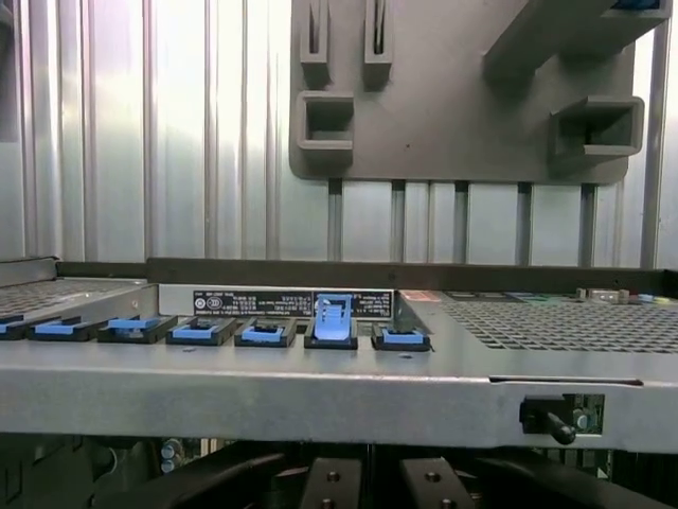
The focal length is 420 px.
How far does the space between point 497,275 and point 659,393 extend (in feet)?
0.503

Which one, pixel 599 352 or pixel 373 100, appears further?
pixel 373 100

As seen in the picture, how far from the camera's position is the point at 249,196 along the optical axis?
0.864 ft

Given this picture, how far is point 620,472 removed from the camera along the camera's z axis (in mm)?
248

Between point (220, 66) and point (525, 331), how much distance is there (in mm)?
231

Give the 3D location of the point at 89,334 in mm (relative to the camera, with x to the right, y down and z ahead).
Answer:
(-74, 22, 124)

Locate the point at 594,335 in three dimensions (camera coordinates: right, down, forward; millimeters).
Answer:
(90, 27, 145)

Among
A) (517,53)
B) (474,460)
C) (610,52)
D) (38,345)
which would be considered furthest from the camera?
(610,52)

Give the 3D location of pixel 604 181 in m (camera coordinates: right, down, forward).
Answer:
(0.165, -0.048, 0.256)

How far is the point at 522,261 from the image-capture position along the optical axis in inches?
10.34

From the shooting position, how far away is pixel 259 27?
0.257 meters

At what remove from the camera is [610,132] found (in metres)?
0.231

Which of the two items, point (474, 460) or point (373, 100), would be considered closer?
point (474, 460)

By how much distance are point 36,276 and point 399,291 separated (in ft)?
0.710

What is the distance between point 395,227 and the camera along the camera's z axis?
26.4 centimetres

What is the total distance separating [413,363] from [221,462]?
0.169 feet

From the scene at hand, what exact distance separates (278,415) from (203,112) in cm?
21.8

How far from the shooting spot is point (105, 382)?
9.9 cm

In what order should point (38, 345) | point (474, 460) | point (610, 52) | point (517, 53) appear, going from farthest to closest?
point (610, 52)
point (517, 53)
point (38, 345)
point (474, 460)

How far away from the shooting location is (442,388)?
9.8 cm

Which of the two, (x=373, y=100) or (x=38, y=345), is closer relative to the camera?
(x=38, y=345)

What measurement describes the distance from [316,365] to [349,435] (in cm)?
1.8

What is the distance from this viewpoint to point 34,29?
260 mm
